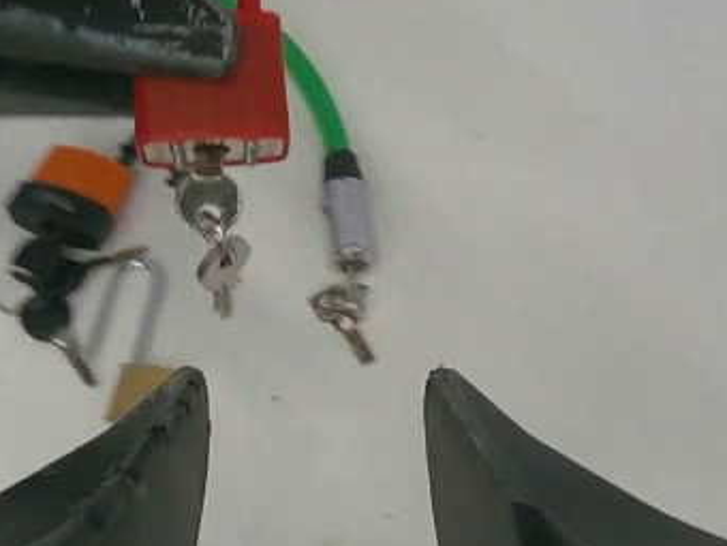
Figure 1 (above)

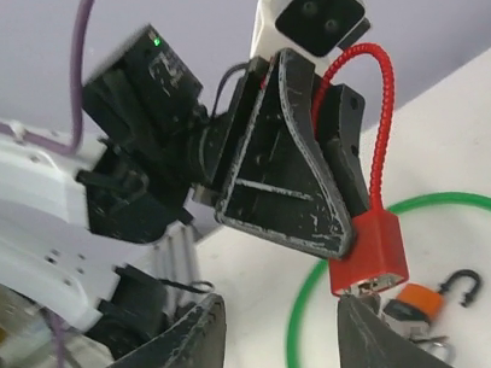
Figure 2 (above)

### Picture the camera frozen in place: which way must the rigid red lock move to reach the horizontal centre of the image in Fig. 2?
Left.

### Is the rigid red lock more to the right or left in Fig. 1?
Left.

